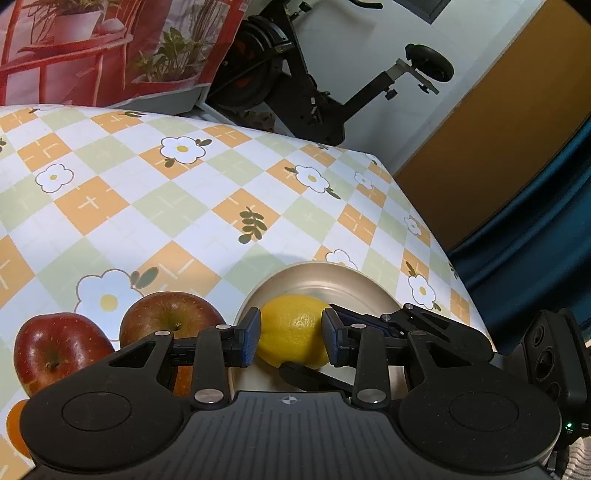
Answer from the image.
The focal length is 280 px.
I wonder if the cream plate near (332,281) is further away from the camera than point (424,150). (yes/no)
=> no
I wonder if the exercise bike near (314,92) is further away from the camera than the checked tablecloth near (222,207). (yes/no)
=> yes
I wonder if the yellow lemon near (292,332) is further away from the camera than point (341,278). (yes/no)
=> no
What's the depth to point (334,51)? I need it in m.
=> about 1.106 m
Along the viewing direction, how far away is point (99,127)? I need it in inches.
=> about 10.0 in
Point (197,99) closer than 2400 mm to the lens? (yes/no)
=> yes
